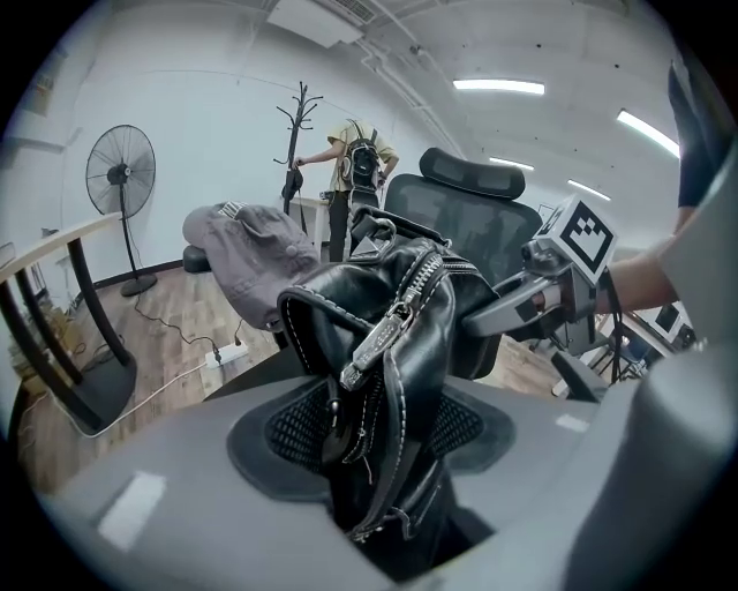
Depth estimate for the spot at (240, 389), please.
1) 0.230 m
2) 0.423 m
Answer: 1
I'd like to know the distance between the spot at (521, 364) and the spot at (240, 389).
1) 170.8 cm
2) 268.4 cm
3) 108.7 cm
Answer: 1
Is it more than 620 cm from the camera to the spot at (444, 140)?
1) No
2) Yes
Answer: 1
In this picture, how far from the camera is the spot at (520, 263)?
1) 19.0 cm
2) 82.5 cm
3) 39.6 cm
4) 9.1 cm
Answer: 3
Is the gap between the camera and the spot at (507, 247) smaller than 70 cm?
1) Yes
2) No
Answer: 1
